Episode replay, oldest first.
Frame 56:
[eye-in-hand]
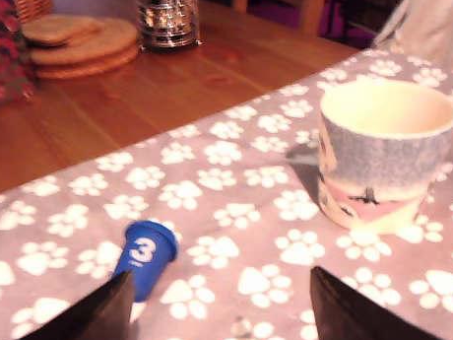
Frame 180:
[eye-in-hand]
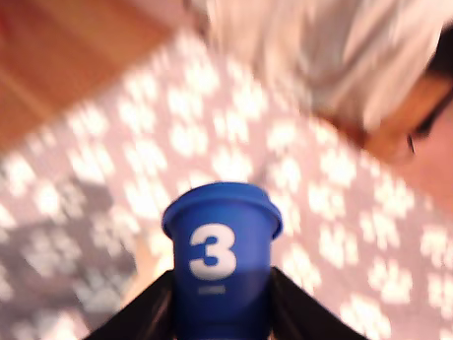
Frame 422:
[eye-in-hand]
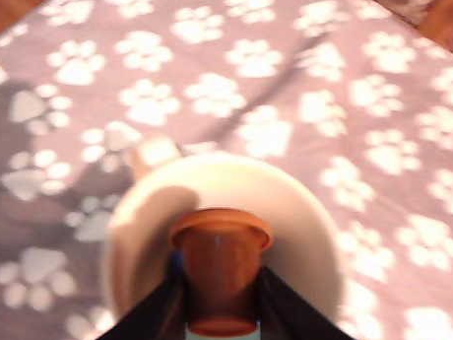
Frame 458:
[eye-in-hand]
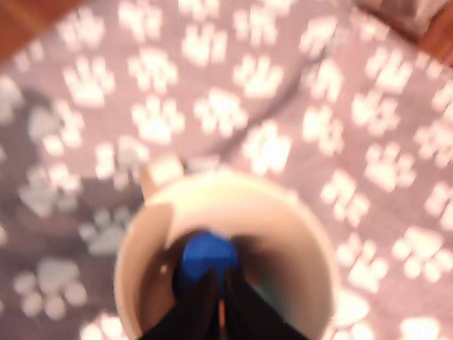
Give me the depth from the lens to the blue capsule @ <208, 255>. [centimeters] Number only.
19.5

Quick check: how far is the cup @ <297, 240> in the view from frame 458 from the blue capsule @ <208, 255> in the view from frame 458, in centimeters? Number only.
4.1

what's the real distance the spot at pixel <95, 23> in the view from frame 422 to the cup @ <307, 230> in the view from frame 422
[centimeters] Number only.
20.1

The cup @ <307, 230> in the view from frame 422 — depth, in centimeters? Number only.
16.4

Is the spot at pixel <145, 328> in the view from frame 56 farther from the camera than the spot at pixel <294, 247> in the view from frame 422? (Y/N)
Y

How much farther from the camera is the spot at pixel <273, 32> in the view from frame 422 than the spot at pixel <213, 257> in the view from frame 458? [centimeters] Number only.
11.0

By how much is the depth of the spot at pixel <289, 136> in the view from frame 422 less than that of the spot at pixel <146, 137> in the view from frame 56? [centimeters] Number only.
17.4

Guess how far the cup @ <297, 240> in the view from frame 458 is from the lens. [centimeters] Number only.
18.0

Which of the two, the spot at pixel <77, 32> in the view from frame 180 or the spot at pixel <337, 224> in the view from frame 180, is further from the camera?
spot at pixel <77, 32> in the view from frame 180

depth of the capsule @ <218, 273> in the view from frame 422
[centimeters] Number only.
11.8

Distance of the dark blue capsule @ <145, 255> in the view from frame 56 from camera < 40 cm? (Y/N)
Y

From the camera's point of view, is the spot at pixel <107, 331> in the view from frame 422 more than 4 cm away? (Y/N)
Y

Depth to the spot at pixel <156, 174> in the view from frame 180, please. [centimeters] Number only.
34.3

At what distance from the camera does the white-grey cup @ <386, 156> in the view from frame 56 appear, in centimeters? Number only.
26.7

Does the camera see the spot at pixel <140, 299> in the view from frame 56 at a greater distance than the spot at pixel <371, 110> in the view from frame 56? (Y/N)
N

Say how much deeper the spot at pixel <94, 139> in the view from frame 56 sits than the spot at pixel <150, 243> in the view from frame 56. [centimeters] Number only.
17.0

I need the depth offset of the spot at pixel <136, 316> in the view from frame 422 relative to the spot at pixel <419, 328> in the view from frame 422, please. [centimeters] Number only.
-13.1

